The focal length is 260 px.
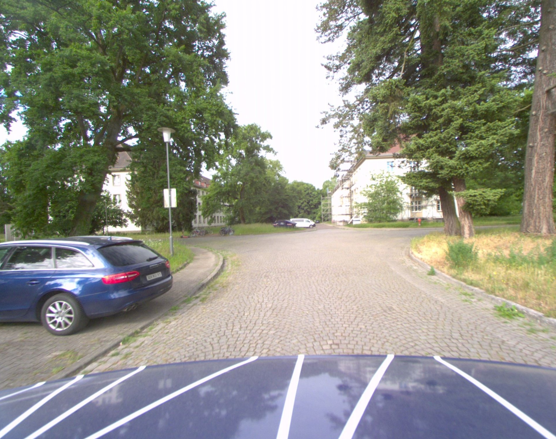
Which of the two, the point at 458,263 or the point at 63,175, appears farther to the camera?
the point at 63,175

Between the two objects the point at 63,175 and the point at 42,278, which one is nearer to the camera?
the point at 42,278

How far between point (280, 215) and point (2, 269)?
206 ft

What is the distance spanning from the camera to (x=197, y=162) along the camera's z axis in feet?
91.6

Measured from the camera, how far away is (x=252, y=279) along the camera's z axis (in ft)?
26.5

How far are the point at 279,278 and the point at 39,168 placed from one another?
17758 millimetres

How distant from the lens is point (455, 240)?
448 inches

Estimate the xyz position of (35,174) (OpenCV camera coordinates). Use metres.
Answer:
(-16.33, -3.03, 19.76)

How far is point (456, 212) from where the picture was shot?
40.8 ft

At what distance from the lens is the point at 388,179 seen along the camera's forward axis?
3750 centimetres

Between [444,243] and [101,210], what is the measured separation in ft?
137

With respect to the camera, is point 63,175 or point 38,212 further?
point 38,212

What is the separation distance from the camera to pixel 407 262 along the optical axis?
982 cm

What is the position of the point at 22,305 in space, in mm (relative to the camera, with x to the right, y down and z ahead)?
(-3733, 1271, 4268)

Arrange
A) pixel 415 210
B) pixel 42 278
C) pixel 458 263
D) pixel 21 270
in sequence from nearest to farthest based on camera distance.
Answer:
pixel 42 278 → pixel 21 270 → pixel 458 263 → pixel 415 210

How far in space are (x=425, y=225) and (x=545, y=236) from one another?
2486 centimetres

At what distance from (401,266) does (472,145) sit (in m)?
5.51

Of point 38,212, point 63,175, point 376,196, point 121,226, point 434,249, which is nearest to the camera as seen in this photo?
point 434,249

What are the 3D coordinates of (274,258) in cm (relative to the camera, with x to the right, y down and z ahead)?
(-11, 178, 1195)

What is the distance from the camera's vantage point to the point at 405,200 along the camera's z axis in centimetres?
4374

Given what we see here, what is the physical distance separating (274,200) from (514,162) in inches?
2362

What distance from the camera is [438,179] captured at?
1109 cm

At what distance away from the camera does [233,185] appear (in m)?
52.8
